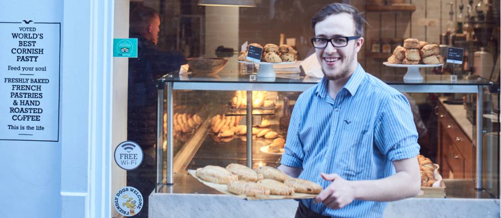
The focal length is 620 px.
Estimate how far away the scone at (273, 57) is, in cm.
371.5
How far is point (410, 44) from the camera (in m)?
3.719
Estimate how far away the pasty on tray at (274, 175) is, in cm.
237.3
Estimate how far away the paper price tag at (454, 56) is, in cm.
367.0
